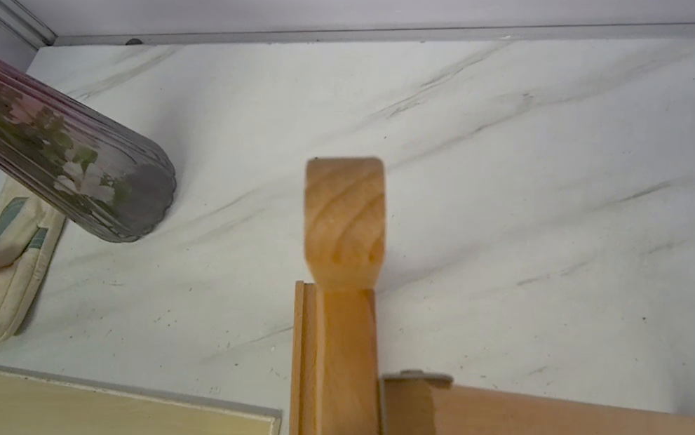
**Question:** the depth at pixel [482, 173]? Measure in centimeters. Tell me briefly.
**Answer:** Close to 35.3 cm.

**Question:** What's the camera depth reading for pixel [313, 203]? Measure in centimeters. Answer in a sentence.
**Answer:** The camera is 8.3 cm from pixel [313, 203].

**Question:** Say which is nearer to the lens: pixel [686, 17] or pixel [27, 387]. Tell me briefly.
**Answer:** Pixel [686, 17], I think.

